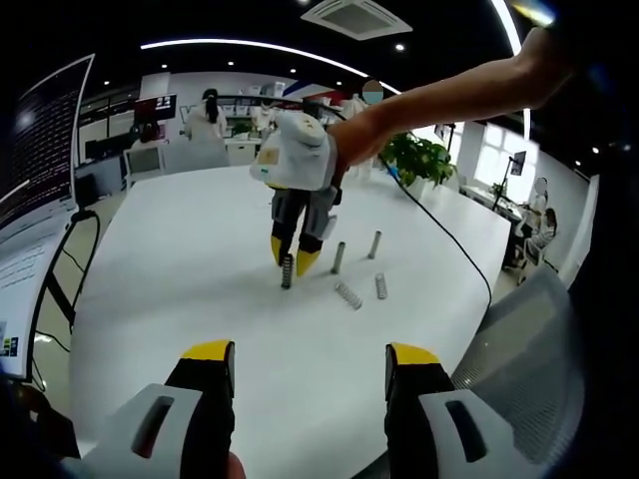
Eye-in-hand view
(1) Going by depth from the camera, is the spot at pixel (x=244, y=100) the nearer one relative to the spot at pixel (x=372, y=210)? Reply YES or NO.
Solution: NO
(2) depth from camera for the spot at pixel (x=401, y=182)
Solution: It's 84.3 cm away.
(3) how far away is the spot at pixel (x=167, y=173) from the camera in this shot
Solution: Estimated at 91.7 cm.
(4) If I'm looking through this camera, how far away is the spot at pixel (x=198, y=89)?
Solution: Around 350.4 cm.
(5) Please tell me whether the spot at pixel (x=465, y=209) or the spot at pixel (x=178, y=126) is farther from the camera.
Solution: The spot at pixel (x=178, y=126) sits farther back.
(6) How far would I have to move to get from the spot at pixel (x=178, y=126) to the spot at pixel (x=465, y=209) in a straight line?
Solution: About 588.8 cm, straight-line.
